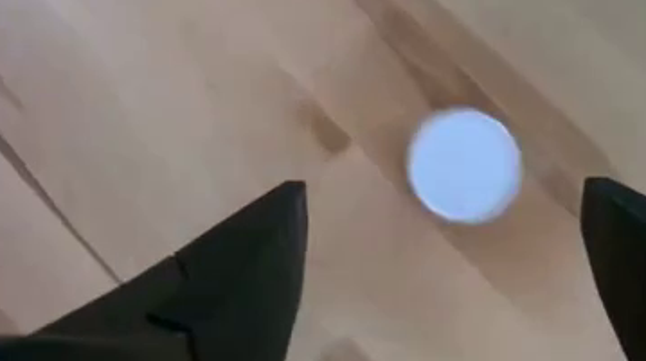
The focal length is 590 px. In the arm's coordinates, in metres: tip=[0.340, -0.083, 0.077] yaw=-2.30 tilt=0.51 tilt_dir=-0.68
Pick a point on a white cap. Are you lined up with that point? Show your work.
White cap: pixel (465, 158)
Going straight down, the gripper lands at: (452, 206)
Gap right in the image ≈ 0.003 m
Gap up in the image ≈ 0.011 m
Image right, in the arm's axes = (cos(yaw), sin(yaw)) = (cos(-2.30), sin(-2.30)) = (-0.666, -0.746)
Image up, in the arm's axes = (-sin(yaw), cos(yaw)) = (0.746, -0.666)
Move = gap right × image right + gap up × image up = 0.003 × (-0.666, -0.746) + 0.011 × (0.746, -0.666) = (0.006, -0.010) m
New position = tip + move = (0.340, -0.083) + (0.006, -0.010) = (0.346, -0.093) m
Length of the move = √(0.006² + (-0.010)²) = 0.012 m
Lined up (within 0.02 m)? 0.012 < 0.02, so yes
